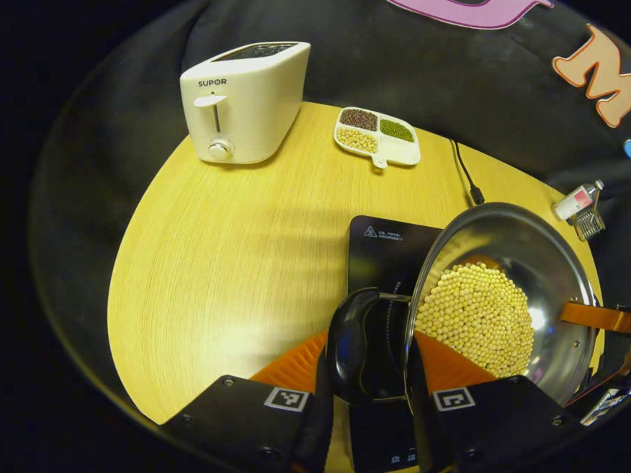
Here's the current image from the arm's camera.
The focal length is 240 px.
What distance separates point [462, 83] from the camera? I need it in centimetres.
about 27.6 centimetres
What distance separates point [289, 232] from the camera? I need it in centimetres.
about 24.6 centimetres
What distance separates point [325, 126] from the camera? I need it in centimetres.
about 35.3 centimetres
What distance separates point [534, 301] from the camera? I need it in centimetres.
about 16.2 centimetres
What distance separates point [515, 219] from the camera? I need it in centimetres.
about 15.1 centimetres
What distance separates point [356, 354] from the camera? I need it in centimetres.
about 10.1 centimetres
